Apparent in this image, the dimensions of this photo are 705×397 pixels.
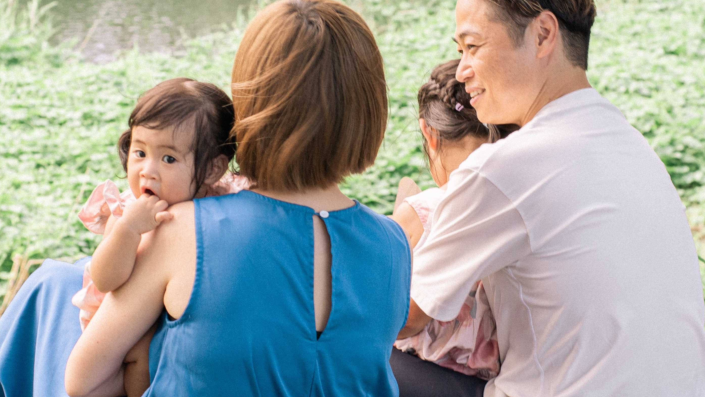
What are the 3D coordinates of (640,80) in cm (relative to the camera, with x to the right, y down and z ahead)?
(183, -75, 693)

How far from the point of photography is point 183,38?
1009cm

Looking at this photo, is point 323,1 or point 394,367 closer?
point 323,1

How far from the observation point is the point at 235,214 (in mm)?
1887

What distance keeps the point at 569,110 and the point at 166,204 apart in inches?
32.4

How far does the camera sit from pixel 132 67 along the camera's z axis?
7357 millimetres

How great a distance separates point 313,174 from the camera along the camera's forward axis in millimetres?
1958

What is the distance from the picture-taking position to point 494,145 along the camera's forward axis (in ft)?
6.99

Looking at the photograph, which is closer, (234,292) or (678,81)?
(234,292)

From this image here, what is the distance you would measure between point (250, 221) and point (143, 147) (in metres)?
0.29

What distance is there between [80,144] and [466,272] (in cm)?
402

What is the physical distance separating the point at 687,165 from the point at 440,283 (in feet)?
13.2

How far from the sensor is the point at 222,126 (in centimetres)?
206

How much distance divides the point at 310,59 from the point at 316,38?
0.04 m

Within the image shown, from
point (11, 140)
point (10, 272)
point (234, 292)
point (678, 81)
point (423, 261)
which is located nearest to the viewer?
point (234, 292)

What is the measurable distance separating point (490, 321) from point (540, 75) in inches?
23.2

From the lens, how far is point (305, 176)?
1.95 meters

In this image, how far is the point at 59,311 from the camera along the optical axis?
2.17 m

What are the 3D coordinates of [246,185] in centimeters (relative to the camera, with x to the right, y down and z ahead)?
(-21, -3, 210)

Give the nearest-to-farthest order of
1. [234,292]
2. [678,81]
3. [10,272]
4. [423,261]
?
[234,292]
[423,261]
[10,272]
[678,81]

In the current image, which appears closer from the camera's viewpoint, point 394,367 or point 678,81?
point 394,367

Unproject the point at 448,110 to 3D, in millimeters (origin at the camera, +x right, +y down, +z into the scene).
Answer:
(229, -212, 2602)

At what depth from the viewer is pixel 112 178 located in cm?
557
